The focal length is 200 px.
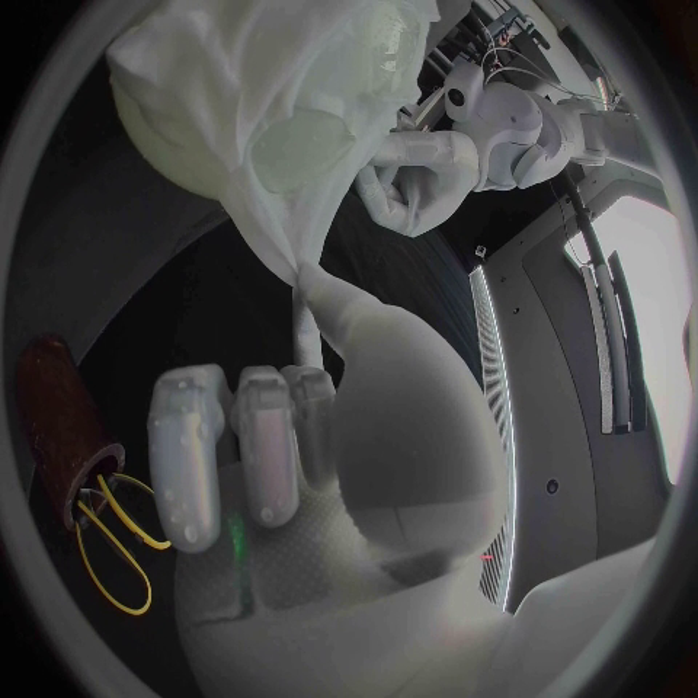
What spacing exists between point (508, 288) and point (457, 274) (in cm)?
60.4

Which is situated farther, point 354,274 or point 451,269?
point 451,269

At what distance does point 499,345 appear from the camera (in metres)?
1.48

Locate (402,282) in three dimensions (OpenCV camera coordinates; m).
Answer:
(0.333, -0.301, 1.063)

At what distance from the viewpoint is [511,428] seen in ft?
3.53

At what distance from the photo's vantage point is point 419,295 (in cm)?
114.4

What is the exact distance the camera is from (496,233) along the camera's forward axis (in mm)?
1940

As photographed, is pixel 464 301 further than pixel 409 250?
Yes

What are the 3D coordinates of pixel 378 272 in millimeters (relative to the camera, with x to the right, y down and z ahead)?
(178, -308, 952)

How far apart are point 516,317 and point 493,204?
4.233 feet

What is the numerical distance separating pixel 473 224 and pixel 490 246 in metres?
0.35

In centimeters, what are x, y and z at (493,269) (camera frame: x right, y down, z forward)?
(187.5, -79.3, 195.5)

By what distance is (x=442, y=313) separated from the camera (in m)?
1.29

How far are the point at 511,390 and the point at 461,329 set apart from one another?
57.8 cm

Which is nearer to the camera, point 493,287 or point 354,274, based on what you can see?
point 354,274

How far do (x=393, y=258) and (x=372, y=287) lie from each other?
0.33 metres

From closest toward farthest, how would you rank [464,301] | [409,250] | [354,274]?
[354,274]
[409,250]
[464,301]

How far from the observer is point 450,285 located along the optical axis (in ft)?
5.20

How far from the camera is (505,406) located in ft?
3.91

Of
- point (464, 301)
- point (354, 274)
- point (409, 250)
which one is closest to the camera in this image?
point (354, 274)

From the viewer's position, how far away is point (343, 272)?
2.640ft

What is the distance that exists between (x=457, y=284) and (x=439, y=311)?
76.0cm

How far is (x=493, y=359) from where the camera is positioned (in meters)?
1.47
